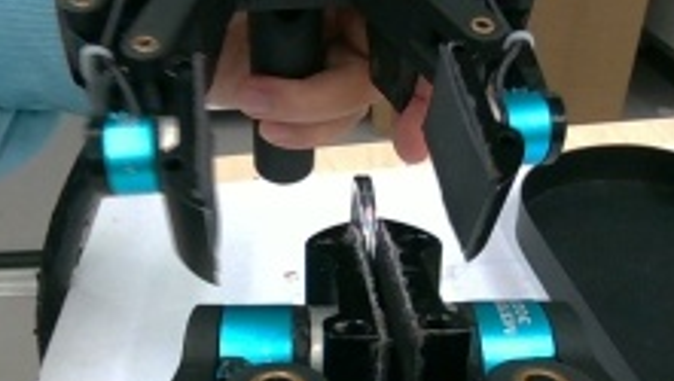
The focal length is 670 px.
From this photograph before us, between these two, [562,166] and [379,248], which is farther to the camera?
[562,166]

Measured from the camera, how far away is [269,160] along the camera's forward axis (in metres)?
0.261

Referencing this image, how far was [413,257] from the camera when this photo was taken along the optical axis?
3.79 inches

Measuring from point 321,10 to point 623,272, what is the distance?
11.18 inches

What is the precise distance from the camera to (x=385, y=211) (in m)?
0.488

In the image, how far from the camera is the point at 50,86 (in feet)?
0.903

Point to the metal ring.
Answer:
(361, 208)

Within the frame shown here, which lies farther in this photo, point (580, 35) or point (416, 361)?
point (580, 35)

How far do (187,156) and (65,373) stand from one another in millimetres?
287

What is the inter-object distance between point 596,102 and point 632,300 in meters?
1.717

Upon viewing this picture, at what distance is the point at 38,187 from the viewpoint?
2.056 m

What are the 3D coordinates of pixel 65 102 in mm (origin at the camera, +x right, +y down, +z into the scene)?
(-117, -38, 284)

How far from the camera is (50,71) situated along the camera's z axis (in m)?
0.269

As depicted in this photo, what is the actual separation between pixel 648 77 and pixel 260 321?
2668 mm

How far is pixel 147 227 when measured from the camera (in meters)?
0.483

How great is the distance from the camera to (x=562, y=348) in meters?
0.087

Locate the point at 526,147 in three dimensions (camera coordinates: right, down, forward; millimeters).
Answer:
(37, -8, 136)
